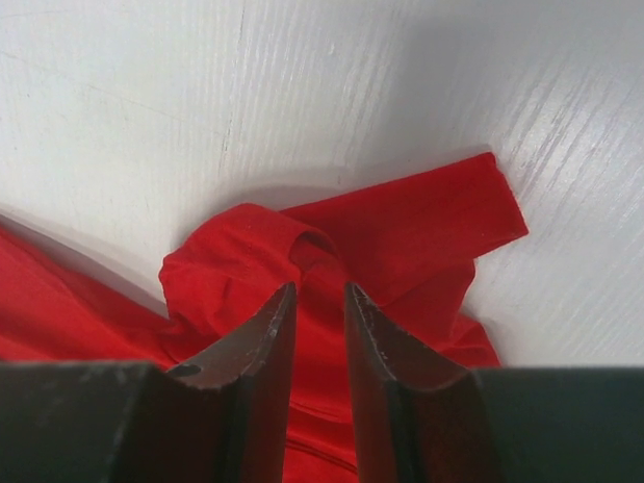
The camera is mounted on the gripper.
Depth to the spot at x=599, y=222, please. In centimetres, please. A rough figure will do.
14 cm.

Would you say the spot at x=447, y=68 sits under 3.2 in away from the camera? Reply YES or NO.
NO

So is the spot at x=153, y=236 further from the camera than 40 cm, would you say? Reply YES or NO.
NO

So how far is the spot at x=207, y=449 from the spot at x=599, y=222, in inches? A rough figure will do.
That's roughly 6 in.

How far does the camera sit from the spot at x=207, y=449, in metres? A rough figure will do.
Roughly 0.05 m from the viewpoint.

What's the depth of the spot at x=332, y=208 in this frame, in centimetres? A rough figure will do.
Close to 16 cm.

